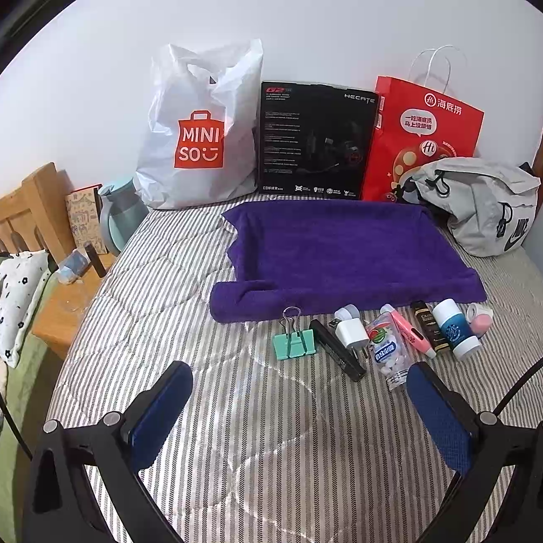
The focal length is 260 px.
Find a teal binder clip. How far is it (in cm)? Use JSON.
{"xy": [293, 343], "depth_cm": 26.2}
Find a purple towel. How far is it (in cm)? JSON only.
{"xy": [312, 255], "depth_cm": 37.1}
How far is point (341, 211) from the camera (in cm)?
43.3
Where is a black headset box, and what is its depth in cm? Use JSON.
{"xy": [316, 129], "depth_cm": 40.0}
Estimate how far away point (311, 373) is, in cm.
25.3
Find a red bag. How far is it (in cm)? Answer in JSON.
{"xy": [423, 125], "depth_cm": 36.0}
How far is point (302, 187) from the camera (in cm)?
49.2
